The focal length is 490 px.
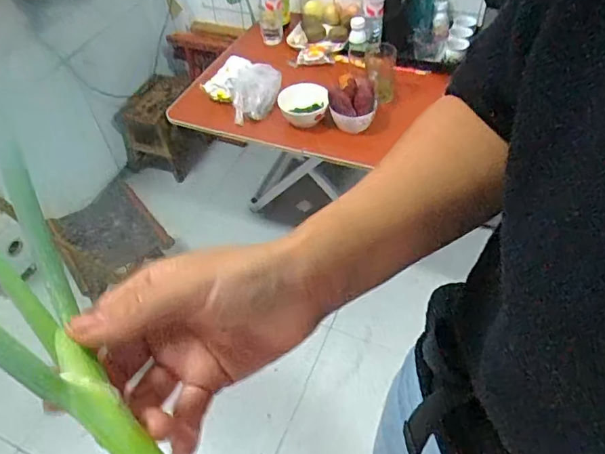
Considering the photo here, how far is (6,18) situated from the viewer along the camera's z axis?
1406mm

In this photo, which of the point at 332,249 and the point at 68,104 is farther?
the point at 68,104

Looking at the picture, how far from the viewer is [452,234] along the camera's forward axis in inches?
12.30

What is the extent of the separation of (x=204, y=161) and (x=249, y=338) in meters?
1.600

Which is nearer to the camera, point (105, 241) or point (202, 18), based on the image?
point (105, 241)

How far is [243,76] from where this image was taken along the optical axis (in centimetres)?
128.4

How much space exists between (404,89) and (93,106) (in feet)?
3.522

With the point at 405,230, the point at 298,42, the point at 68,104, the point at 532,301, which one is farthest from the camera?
the point at 68,104

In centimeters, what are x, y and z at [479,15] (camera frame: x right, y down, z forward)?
(49.6, -59.2, 137.2)

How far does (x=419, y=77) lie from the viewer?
1339 mm

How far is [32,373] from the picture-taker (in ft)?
0.615

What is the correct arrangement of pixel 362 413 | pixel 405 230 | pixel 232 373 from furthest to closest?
pixel 362 413 → pixel 405 230 → pixel 232 373

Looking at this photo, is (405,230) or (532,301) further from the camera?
(532,301)

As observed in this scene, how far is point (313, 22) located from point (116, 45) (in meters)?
0.668

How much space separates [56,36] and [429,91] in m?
1.156

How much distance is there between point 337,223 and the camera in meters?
0.257

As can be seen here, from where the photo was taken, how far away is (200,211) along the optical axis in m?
1.677

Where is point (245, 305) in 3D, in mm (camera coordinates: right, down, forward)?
(-26, 36, 224)

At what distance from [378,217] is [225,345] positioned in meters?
0.106

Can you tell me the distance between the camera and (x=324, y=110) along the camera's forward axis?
3.885 feet

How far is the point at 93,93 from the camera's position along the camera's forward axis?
1.684 meters

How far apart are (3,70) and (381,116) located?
1.143m

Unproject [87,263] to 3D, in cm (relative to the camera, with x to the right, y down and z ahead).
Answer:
(-53.6, 9.2, 122.3)
